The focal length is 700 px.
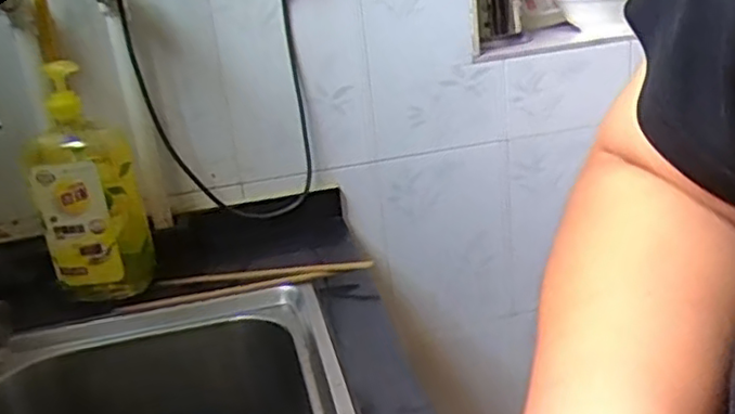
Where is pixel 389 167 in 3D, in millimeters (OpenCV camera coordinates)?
(33, -59, 1039)

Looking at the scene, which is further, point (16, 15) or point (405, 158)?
point (405, 158)

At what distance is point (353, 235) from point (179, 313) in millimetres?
329

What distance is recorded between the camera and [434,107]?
1022 millimetres

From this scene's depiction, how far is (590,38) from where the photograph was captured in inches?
43.06

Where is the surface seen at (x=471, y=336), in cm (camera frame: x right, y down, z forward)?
(17.9, 22.4, 120.5)

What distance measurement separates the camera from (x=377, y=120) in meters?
1.019

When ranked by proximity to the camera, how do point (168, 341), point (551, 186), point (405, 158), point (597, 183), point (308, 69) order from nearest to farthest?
point (597, 183) → point (168, 341) → point (308, 69) → point (405, 158) → point (551, 186)

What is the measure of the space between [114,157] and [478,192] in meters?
0.543

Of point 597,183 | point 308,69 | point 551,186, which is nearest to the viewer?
point 597,183

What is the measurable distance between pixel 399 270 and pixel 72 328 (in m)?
0.501

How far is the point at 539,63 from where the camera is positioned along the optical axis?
1035 millimetres

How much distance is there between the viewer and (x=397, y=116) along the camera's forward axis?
1.020 m

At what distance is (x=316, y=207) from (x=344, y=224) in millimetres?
52

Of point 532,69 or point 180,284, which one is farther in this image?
point 532,69

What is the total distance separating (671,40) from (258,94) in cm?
82.4

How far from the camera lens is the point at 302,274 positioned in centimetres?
80.9

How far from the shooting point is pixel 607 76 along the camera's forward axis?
43.65 inches

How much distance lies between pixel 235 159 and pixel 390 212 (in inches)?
10.53

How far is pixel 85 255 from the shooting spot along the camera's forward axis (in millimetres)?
819

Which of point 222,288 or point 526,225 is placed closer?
point 222,288

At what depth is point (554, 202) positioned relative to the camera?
3.844 ft

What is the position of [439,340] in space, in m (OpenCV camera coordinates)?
(0.123, 0.228, 1.185)
